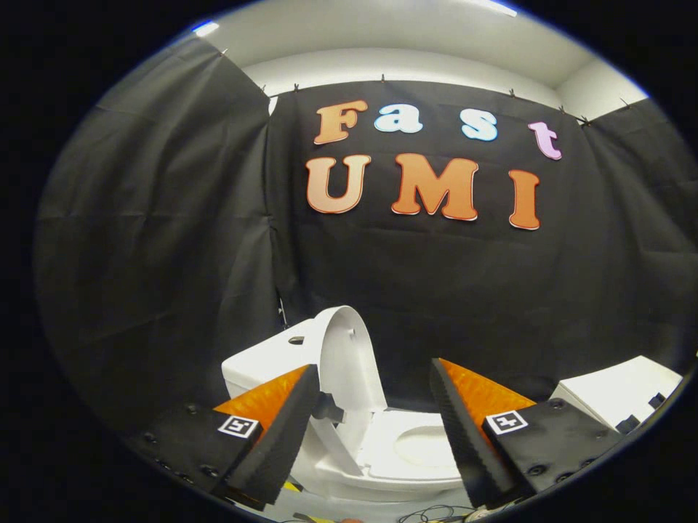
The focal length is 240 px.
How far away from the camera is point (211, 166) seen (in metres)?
0.881

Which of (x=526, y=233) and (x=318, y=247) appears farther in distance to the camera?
(x=318, y=247)

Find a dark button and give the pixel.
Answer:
(296,339)

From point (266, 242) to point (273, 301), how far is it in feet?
1.196

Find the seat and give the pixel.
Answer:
(424, 447)

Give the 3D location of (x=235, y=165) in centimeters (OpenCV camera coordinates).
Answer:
(-57.4, -54.6, 100.2)

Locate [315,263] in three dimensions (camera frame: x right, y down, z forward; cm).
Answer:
(-16.2, 0.9, 115.2)

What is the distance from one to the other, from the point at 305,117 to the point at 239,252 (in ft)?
2.955

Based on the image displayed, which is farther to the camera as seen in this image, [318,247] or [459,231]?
[318,247]

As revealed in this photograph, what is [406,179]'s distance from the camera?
3.136ft

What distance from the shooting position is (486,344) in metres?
0.916

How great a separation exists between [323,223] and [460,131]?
824 millimetres

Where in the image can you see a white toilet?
(369,450)

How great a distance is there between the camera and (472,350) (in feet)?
3.082

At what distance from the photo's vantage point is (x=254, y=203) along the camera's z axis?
114.6 centimetres

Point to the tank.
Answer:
(267, 359)

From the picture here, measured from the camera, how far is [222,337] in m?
1.029

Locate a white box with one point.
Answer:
[620, 396]

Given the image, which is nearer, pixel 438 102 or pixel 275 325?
pixel 438 102

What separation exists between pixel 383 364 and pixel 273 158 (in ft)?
4.481

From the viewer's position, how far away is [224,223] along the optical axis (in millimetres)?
1020

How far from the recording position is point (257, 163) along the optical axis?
1.119 metres
